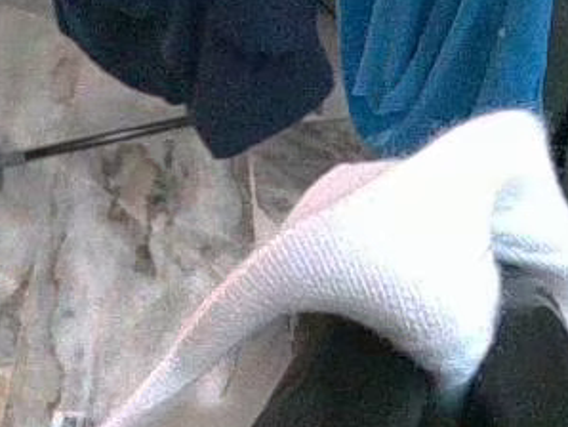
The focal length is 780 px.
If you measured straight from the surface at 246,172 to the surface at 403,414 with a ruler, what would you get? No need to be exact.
The distance is about 1161 mm.
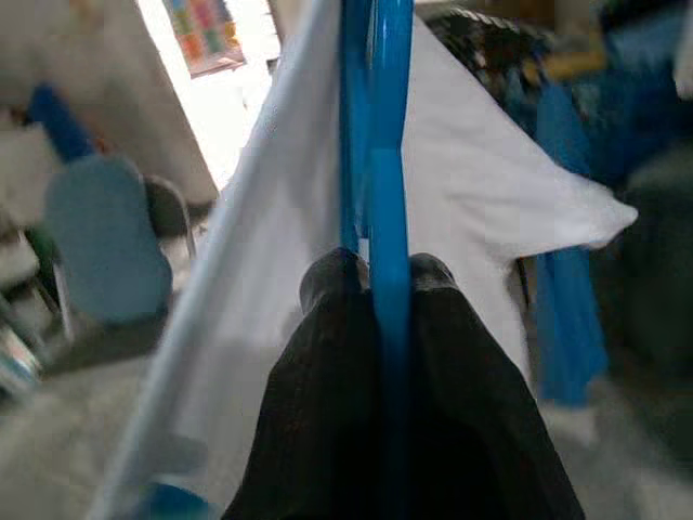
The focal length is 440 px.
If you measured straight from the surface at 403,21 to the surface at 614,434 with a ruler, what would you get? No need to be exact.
The distance is about 1106 mm.
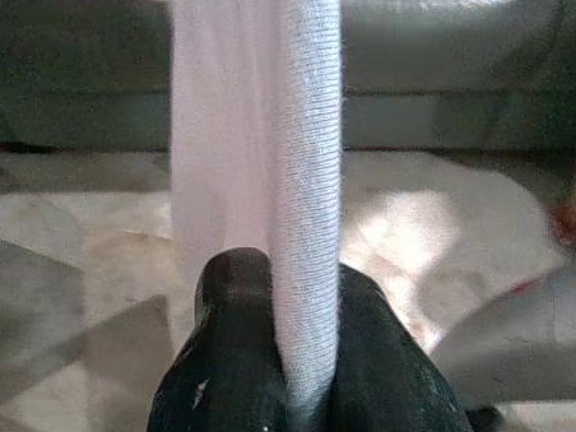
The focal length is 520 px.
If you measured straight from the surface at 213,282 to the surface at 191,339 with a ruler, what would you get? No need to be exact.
The distance is about 9 mm.
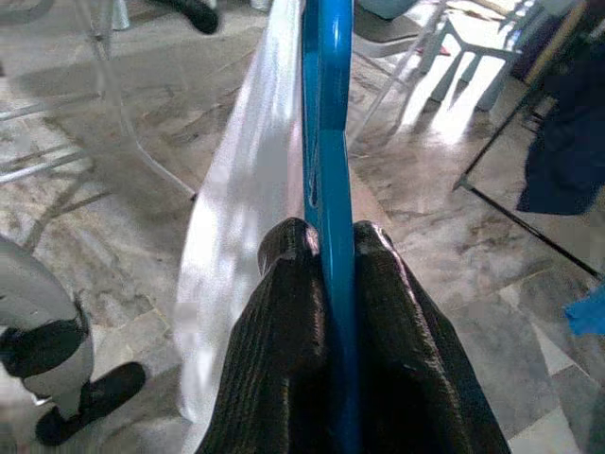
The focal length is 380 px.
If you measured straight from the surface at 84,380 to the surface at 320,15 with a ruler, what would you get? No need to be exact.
The distance is about 608 mm.
